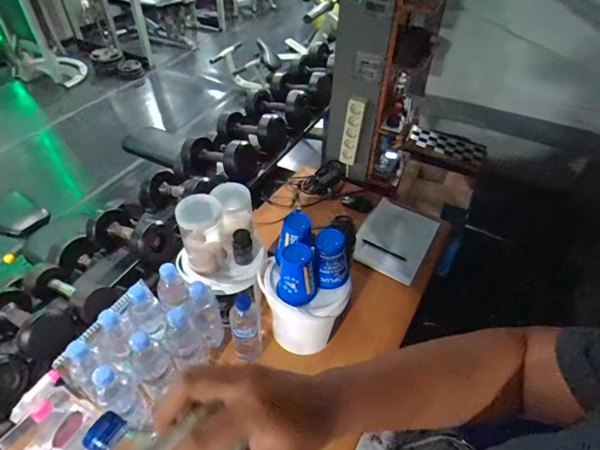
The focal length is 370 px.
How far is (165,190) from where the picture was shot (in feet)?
4.18

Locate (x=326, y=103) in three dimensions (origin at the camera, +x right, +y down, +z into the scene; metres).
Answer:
(0.159, -0.734, 2.255)

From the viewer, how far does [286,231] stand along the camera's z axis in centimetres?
80.0

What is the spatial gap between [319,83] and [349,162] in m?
0.79

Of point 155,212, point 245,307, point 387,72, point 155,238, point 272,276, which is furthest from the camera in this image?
point 387,72

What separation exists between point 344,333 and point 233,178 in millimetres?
701

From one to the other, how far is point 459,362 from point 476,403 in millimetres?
40

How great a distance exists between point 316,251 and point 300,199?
640 mm

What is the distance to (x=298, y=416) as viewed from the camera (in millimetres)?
301

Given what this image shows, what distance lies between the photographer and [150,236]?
1.01 metres

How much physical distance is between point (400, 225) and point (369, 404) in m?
1.02

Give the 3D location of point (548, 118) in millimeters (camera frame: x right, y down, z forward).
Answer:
(1459, -629, 2190)

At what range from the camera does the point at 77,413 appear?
767 millimetres

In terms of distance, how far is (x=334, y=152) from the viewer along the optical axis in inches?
59.09

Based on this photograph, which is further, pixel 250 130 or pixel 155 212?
pixel 250 130

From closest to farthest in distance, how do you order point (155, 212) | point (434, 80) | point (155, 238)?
point (155, 238) → point (155, 212) → point (434, 80)

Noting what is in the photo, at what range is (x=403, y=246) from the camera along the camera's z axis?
4.108 ft

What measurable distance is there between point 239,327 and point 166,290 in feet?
0.59

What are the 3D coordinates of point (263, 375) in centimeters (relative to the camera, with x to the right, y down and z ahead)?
(-3.1, 12.6, 31.1)

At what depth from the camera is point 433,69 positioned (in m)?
1.92

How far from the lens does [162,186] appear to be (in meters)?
1.28

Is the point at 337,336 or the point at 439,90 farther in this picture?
the point at 439,90
